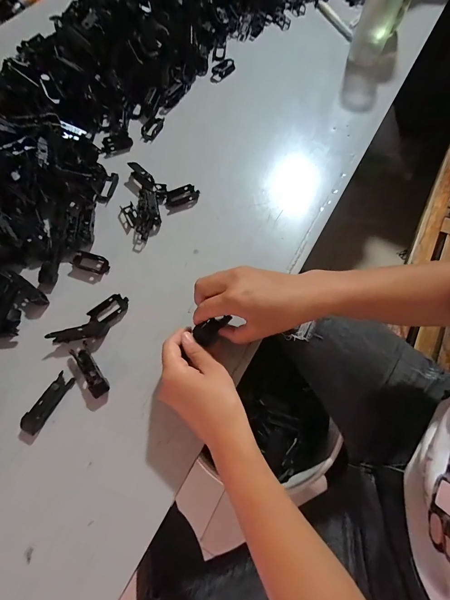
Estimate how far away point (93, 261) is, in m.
0.39
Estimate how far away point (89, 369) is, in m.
0.34
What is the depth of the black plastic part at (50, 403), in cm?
32.7
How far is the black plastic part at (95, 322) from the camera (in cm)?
36.1
